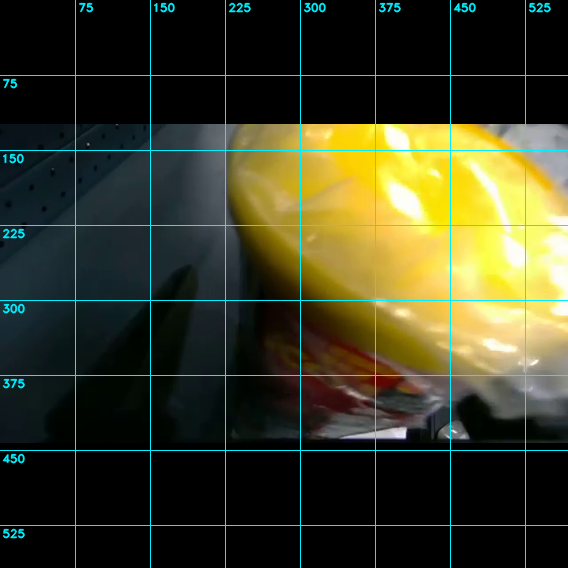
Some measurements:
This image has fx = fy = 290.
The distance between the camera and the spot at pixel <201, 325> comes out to 25 cm.
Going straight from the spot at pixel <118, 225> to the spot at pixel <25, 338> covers 13 cm.
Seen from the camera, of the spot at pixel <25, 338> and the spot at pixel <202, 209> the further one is the spot at pixel <202, 209>.
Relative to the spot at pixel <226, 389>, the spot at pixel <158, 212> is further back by 9 cm.
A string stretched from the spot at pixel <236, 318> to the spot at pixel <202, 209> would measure 14 cm.
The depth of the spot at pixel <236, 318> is 26 cm.
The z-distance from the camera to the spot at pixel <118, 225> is 29 cm.
